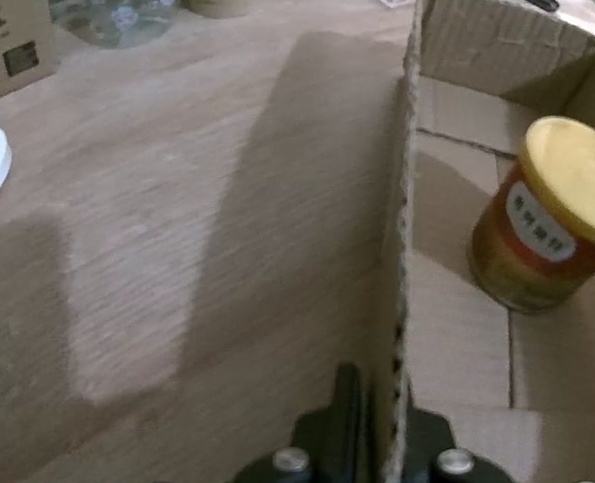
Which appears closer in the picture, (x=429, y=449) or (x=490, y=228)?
(x=429, y=449)

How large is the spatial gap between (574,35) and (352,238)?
180mm

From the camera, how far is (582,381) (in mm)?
141

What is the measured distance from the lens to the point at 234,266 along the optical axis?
162 millimetres

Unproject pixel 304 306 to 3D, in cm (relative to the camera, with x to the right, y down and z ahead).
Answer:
(0.2, 2.4, 15.6)

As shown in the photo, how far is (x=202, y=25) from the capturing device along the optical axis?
0.846 ft

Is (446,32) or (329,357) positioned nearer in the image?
(329,357)

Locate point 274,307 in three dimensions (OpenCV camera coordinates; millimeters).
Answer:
(-9, 24, 155)

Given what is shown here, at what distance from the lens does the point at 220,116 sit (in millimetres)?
207

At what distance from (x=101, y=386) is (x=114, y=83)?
166 millimetres

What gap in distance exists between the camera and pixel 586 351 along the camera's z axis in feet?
0.488

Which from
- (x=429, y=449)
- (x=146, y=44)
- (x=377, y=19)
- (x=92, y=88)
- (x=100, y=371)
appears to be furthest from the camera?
(x=377, y=19)

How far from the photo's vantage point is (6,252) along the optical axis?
0.154 metres

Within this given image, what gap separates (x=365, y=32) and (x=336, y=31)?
0.022 metres

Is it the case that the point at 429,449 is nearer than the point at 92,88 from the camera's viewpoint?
Yes

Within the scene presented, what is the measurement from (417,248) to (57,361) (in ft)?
0.490

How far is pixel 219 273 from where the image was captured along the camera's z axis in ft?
0.525

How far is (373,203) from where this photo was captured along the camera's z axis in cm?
18.6

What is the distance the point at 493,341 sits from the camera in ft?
0.494

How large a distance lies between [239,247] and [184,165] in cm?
5.1

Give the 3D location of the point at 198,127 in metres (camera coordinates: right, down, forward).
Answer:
(-0.050, -0.056, 0.201)

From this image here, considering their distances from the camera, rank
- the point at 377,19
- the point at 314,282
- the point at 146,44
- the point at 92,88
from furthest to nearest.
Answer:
the point at 377,19 → the point at 146,44 → the point at 92,88 → the point at 314,282
